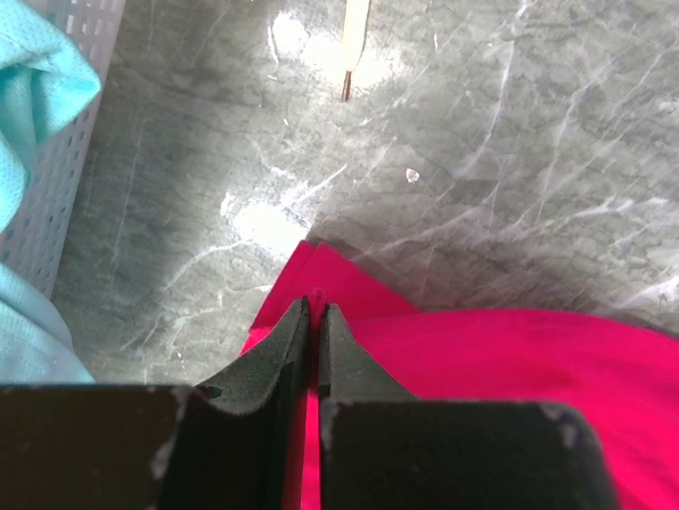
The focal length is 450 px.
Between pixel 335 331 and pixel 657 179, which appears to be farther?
pixel 657 179

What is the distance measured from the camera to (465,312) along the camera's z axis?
0.243 metres

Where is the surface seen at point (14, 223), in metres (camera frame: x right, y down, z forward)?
(-0.131, -0.013, 0.177)

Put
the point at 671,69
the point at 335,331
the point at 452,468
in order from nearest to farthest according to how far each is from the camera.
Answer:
the point at 452,468 < the point at 335,331 < the point at 671,69

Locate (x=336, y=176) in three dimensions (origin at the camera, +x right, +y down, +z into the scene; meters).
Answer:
(-0.001, -0.041, 0.232)

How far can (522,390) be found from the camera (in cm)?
24.2

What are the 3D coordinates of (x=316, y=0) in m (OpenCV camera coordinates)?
(-0.011, -0.118, 0.207)

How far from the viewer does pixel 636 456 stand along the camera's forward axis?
252 mm

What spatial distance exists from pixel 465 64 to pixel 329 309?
14.2cm

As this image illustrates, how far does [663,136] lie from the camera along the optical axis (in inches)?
8.17

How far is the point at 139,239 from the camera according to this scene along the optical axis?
0.842 ft

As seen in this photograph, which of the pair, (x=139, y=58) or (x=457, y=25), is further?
(x=139, y=58)

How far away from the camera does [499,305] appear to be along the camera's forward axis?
24.3 centimetres

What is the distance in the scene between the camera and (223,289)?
26.1 centimetres

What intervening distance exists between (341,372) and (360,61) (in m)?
0.171

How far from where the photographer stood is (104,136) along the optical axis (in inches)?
9.44

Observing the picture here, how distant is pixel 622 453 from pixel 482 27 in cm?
24.2

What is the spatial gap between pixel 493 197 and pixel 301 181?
99mm

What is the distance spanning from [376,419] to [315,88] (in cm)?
20.9

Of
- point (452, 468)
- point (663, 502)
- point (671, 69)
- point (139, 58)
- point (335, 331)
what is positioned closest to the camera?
point (452, 468)

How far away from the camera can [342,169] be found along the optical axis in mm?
230

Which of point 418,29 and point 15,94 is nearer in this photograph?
point 15,94

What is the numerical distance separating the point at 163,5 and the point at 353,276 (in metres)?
0.165
